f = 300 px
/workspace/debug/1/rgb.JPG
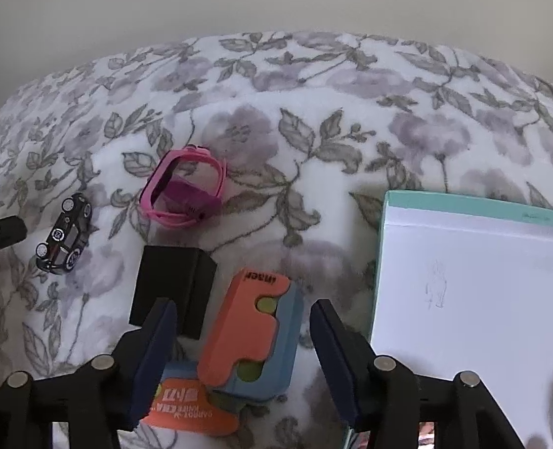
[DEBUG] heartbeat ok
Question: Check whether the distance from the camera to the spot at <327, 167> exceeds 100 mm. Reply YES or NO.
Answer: YES

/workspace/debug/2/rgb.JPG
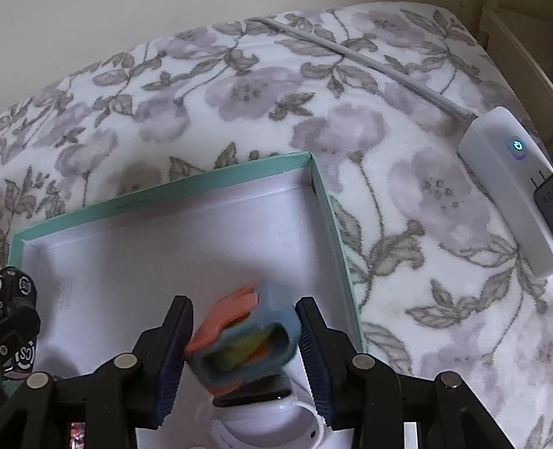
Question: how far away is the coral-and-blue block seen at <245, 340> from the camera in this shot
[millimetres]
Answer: About 95 mm

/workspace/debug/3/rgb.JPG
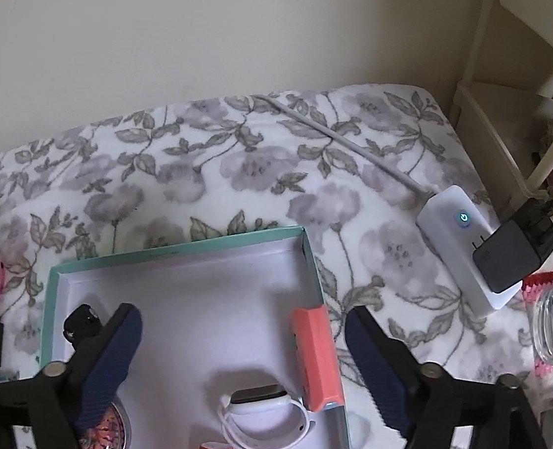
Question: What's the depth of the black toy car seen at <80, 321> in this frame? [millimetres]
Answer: About 200 mm

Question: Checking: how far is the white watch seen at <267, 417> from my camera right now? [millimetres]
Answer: About 187 mm

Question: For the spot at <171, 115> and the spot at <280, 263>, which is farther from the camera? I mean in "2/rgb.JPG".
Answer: The spot at <171, 115>

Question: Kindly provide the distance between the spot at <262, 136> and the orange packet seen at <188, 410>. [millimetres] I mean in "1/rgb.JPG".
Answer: About 203 mm

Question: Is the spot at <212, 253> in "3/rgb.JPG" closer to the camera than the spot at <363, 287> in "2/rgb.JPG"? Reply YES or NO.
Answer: NO

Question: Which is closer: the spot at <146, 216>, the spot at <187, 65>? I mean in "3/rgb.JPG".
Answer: The spot at <146, 216>

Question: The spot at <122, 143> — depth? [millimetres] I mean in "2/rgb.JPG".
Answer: About 227 mm

